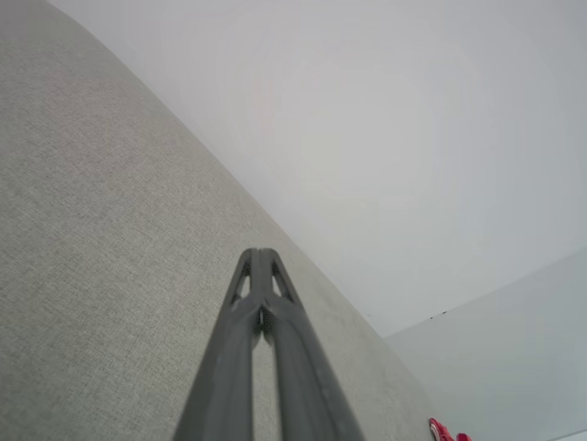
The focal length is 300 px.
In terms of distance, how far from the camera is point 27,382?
0.425 feet

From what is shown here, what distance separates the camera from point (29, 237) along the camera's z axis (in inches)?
6.26

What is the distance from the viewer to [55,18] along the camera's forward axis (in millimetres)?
320

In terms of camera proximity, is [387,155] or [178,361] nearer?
[178,361]

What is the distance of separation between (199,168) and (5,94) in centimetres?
20.4

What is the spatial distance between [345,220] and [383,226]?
0.283ft

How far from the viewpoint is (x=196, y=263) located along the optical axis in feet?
0.856

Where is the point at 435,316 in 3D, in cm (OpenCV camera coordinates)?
(38.4, 26.0, 86.3)

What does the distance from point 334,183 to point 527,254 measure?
1.615ft

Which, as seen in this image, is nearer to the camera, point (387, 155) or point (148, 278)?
point (148, 278)

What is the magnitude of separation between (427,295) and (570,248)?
329 millimetres

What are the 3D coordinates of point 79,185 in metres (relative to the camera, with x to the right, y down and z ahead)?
(-0.160, -0.026, 0.206)

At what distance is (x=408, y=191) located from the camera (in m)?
0.658

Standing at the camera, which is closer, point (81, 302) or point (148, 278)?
point (81, 302)

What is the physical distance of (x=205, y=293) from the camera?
0.251 m

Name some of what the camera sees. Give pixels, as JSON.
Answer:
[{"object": "garment", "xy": [442, 430]}]

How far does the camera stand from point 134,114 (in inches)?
12.70

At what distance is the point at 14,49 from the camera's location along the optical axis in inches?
9.09
